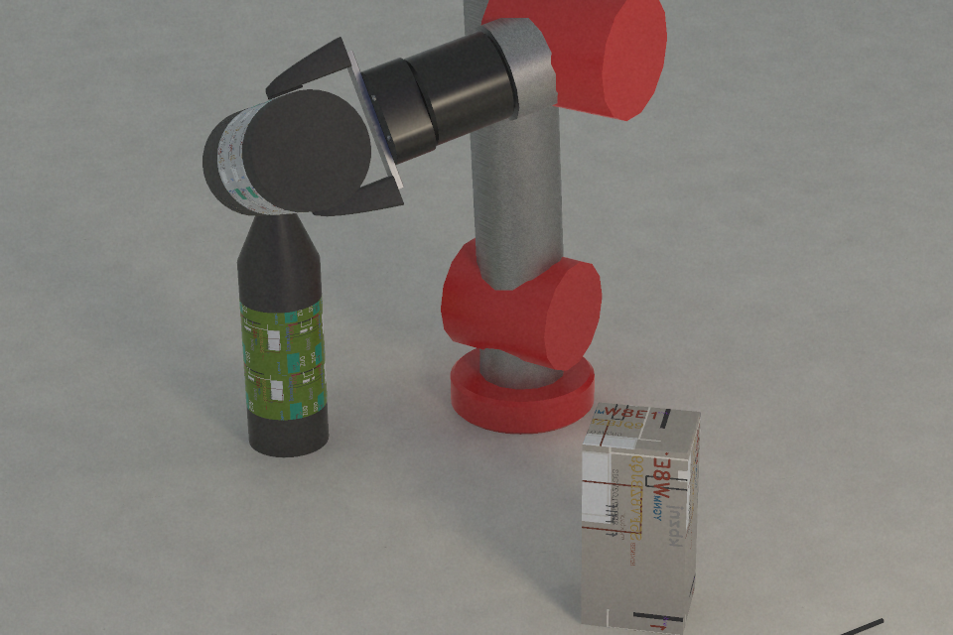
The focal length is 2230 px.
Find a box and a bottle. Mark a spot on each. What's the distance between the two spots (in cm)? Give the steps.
Box: at (639, 517), depth ≈ 177.5 cm
Bottle: at (283, 337), depth ≈ 203.8 cm
Offset in the image plane ≈ 33.6 cm
Depth offset = 203.8 - 177.5 = 26.3 cm
Distance = sqrt(offset in the image plane^2 + depth offset^2) = sqrt(33.6^2 + 26.3^2) = 42.7 cm
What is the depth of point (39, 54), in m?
3.15
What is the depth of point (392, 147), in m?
1.77
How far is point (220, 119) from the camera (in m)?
2.91
